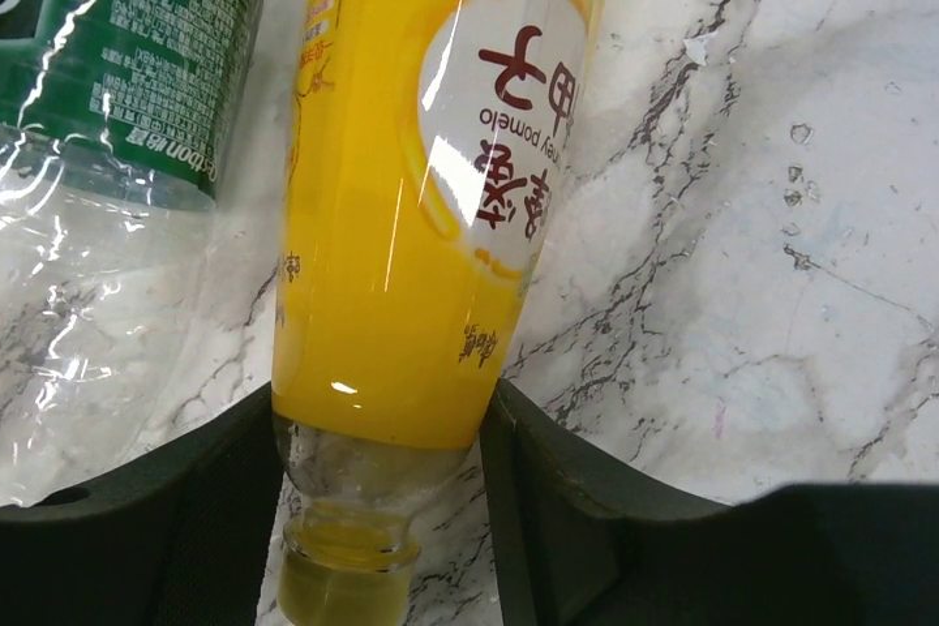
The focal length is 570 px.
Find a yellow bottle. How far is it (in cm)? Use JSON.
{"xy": [440, 88], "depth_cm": 10.2}
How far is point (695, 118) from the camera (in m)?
0.160
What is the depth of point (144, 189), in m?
0.123
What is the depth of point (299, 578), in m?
0.119
